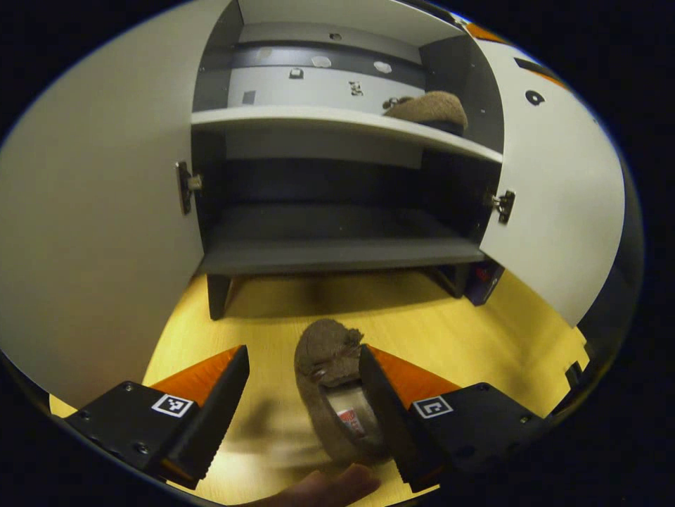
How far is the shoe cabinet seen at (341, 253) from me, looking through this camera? The depth is 27.9 cm.
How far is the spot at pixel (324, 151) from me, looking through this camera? The depth is 43.9 cm.
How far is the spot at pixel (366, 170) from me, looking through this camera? The depth is 47.9 cm.
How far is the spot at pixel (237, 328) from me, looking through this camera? The depth is 28.4 cm.
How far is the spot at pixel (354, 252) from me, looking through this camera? The depth is 28.6 cm.
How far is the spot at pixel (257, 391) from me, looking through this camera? The depth is 20.2 cm.
